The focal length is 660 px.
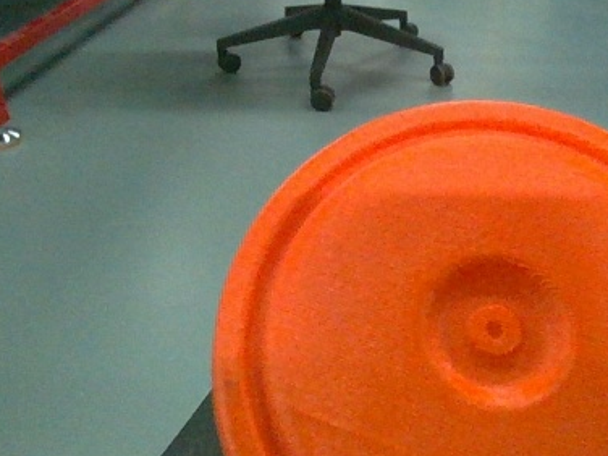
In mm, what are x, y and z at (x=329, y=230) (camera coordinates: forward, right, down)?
(65, 3, 0)

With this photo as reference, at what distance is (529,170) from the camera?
0.205 feet

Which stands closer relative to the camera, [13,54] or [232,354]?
[232,354]

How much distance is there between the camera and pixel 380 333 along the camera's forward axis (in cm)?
6.4

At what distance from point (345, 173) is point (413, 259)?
0.036 feet

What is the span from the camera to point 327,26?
67.77 inches

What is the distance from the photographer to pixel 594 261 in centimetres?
6.1

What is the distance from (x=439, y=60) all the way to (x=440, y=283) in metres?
1.743

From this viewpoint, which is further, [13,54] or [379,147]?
[13,54]

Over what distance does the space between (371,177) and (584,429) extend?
3.3 cm

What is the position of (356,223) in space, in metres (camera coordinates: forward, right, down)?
(0.064, 0.005, 0.000)

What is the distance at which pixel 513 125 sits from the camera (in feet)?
0.211

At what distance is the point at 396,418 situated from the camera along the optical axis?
0.063 meters

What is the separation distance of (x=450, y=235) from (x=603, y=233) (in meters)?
0.015

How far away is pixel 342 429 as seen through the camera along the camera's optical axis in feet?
0.209

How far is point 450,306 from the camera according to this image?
6.3 cm

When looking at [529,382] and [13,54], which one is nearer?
[529,382]

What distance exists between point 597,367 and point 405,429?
0.020 metres

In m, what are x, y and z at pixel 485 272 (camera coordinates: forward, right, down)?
(0.062, 0.018, 0.004)

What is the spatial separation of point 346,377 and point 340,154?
0.074ft

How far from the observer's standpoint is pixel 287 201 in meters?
0.066
